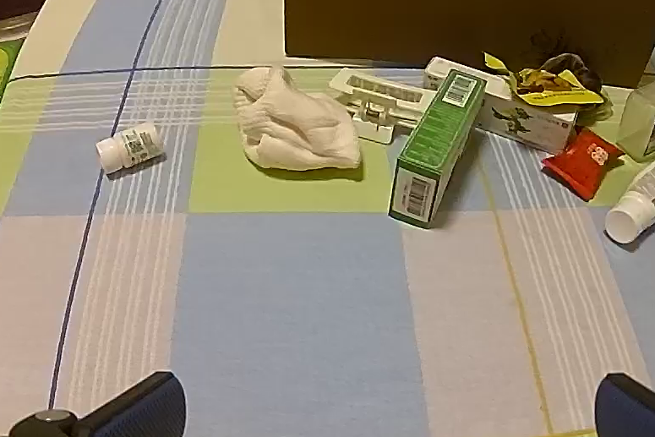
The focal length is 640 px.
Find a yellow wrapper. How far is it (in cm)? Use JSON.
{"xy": [548, 85], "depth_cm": 48.4}
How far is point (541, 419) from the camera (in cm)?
35.4
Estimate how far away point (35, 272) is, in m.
0.38
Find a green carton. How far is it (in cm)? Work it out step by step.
Position in the image: (437, 149)
Endpoints: (410, 135), (460, 156)
Span in the image = √((460 − 410)² + (156 − 135)²) = 54 px
Real span ≈ 3.6 cm
Distance from the camera = focal length × real span ÷ span in the image = 640 × 3.6 ÷ 54 = 42.7 cm
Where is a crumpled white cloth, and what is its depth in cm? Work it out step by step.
Position in the image: (294, 123)
Endpoints: (237, 119), (350, 117)
Span in the image = √((350 − 237)² + (119 − 117)²) = 113 px
Real span ≈ 8.3 cm
Distance from the camera = focal length × real span ÷ span in the image = 640 × 8.3 ÷ 113 = 47.0 cm
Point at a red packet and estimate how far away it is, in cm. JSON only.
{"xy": [582, 161], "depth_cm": 47.8}
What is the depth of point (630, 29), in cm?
52.5
